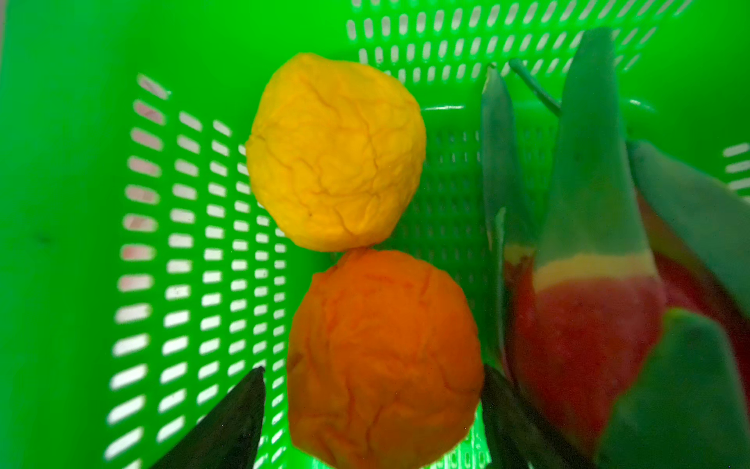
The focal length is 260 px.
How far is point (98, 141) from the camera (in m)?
0.062
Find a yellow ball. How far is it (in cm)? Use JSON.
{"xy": [337, 140], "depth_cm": 8.0}
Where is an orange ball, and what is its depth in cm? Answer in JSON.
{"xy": [386, 372], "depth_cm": 7.2}
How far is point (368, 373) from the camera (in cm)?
7.3
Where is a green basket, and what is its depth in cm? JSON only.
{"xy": [154, 277], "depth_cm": 7.2}
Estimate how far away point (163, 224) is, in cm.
7.5
